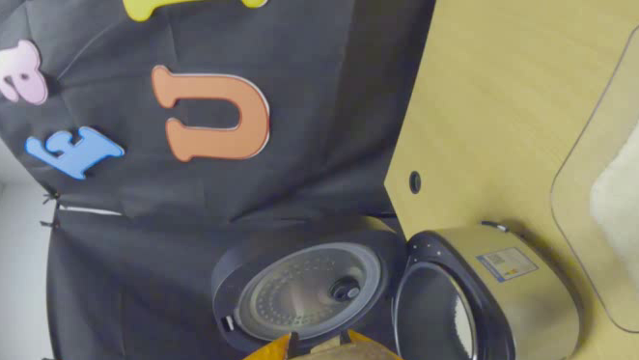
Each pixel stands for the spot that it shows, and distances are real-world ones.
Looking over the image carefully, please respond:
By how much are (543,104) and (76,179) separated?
118.2 cm

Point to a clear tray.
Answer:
(574, 164)

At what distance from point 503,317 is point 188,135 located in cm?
80.1

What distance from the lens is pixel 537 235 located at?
1.280 ft

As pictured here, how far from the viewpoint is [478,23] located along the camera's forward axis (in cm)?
44.0

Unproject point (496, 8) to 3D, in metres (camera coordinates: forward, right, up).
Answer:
(0.382, 0.279, 0.326)

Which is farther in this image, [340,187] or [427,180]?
[340,187]

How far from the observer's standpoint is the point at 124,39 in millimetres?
533

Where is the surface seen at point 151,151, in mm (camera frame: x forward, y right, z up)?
(802, -467, 107)

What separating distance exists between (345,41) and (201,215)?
0.728 metres

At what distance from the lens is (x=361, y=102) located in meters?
0.795

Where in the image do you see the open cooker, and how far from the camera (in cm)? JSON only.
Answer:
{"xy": [488, 309], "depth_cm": 26.7}

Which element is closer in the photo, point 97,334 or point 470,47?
point 470,47

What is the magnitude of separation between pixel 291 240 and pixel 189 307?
2.498 feet

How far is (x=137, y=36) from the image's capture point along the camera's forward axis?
1.769ft

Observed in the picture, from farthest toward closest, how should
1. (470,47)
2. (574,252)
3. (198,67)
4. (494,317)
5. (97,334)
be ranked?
(97,334) > (198,67) > (470,47) > (574,252) > (494,317)

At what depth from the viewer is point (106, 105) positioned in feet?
2.165

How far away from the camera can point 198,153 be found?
0.825 m

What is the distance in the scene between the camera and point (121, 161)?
0.807 meters
